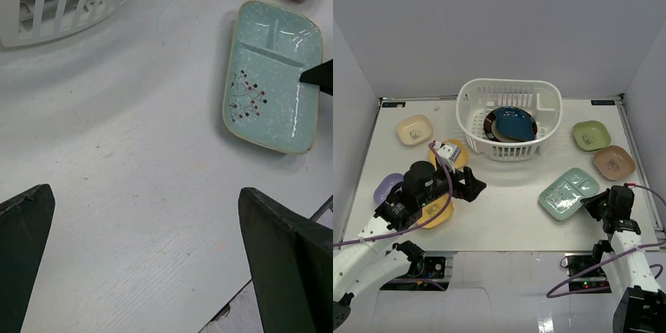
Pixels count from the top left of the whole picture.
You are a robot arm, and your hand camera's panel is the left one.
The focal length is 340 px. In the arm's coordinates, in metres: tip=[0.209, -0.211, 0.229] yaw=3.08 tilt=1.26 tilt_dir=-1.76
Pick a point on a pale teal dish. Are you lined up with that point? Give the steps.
Pale teal dish: at (271, 75)
Going straight down, the gripper lands at: (72, 241)
Offset right in the image ≈ 0.251 m
Offset up in the image ≈ 0.236 m
Image right, in the arm's axes = (cos(yaw), sin(yaw)) = (cos(3.08), sin(3.08)) = (-0.998, 0.062)
Image up, in the arm's axes = (-sin(yaw), cos(yaw)) = (-0.062, -0.998)
Move = offset right × image right + offset up × image up = 0.251 × (-0.998, 0.062) + 0.236 × (-0.062, -0.998) = (-0.265, -0.220) m
Goal = tip + move = (0.209, -0.211) + (-0.265, -0.220) = (-0.056, -0.431) m
Distance to move = √((-0.265)² + (-0.220)²) = 0.344 m
Lined up (within 0.02 m)? 0.344 ≥ 0.02, so no
